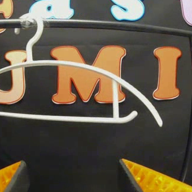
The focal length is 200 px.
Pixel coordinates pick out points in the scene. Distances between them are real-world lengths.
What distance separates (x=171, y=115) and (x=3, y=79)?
36.56 inches

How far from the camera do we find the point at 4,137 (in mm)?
952

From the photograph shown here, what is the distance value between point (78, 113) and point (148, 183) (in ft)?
2.736

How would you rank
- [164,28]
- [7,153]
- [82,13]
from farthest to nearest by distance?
[7,153] > [82,13] > [164,28]

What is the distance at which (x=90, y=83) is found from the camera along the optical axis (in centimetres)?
91.2

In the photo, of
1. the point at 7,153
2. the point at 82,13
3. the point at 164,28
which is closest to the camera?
the point at 164,28

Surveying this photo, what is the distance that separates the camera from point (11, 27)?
0.267 m

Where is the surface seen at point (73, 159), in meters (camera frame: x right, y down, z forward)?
(-0.115, 0.398, 0.987)

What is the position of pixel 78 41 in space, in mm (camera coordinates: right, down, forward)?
(-83, -298, 881)

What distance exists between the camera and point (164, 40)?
0.919m

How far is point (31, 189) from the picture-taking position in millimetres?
1026

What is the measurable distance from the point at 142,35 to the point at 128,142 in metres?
0.640

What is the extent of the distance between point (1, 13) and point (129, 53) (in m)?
0.729

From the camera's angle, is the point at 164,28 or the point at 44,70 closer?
the point at 164,28

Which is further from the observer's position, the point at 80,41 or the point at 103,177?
the point at 103,177

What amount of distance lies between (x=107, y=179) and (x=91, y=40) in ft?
2.914

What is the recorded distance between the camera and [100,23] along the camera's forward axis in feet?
1.085

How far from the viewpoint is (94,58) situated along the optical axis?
893mm

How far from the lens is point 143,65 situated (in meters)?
0.928

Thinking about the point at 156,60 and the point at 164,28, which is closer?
the point at 164,28

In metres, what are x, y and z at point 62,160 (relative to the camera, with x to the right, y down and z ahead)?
(-0.174, 0.414, 0.986)

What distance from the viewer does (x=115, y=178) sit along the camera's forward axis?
1.022 meters

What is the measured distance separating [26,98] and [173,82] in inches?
30.78
